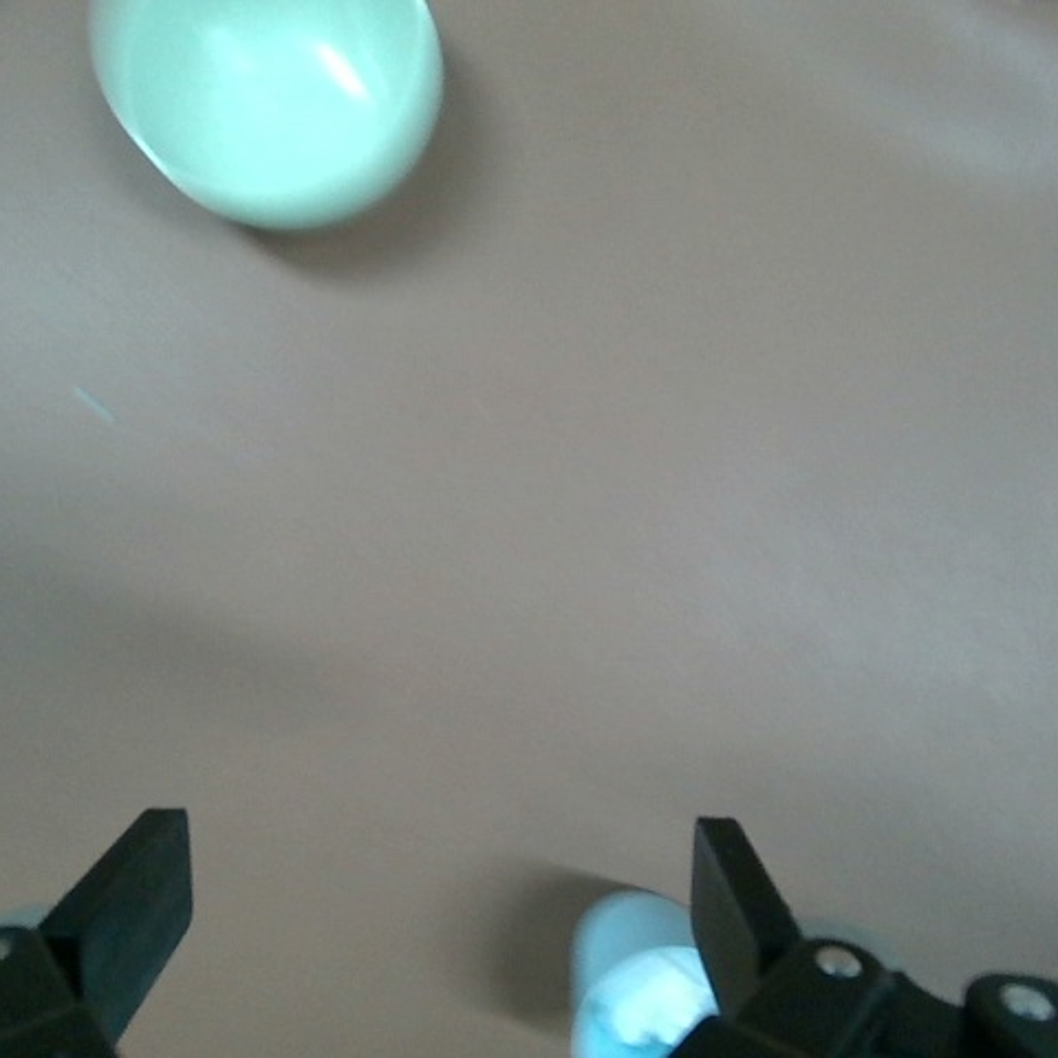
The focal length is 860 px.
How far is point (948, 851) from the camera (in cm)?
41.0
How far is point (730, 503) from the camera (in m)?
0.408
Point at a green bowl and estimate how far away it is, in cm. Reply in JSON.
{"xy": [285, 111], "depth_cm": 39.2}
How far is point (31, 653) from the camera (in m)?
0.399
